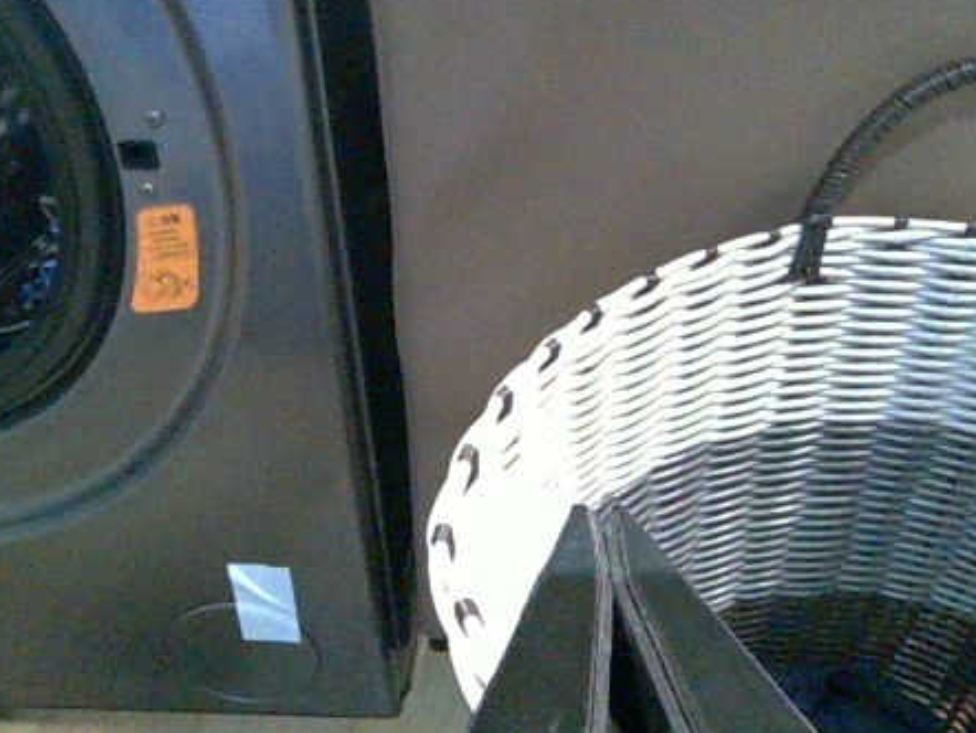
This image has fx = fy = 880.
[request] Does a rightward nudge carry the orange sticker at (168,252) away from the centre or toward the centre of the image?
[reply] Toward the centre.
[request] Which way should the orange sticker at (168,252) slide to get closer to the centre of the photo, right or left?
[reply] Right.
